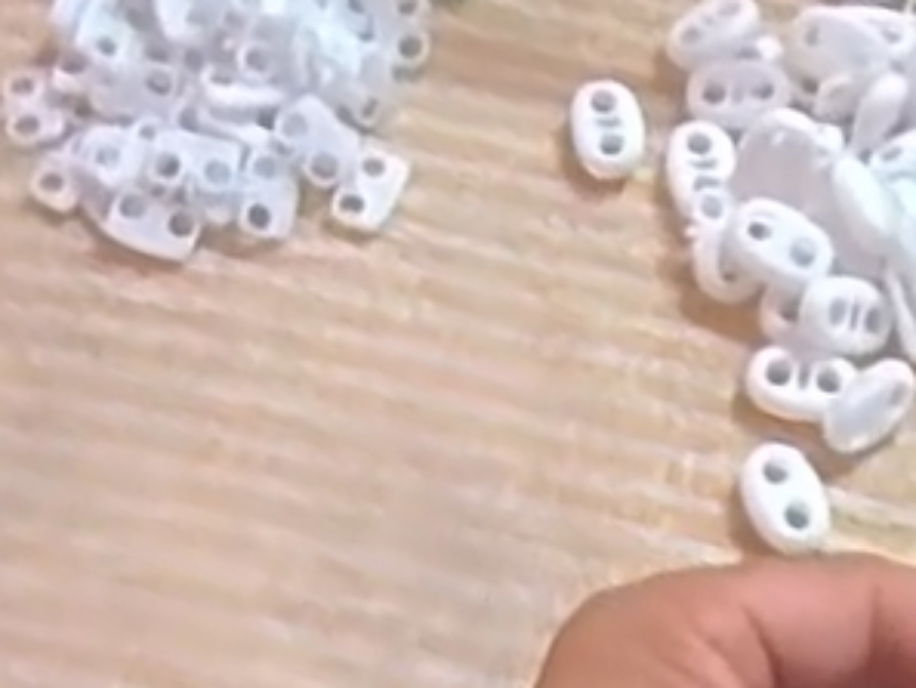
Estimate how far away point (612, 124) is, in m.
0.395
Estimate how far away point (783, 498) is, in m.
0.362
